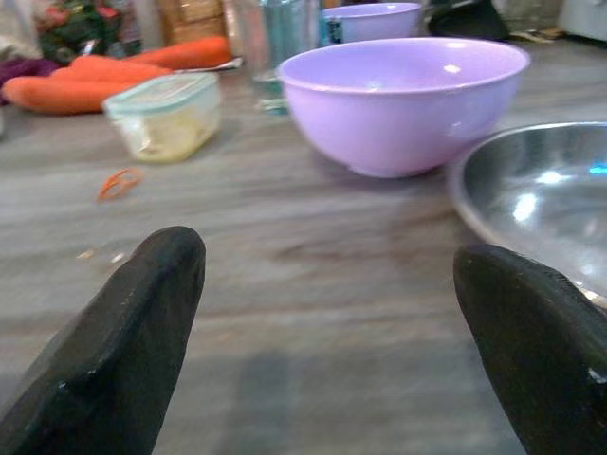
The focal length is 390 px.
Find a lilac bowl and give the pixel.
(403, 100)
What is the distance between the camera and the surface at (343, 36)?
17.7 in.
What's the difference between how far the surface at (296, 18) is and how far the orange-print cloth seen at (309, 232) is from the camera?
Not in view.
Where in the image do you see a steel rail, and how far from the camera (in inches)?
No steel rail in view.
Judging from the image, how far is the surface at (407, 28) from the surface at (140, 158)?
13.8 in.
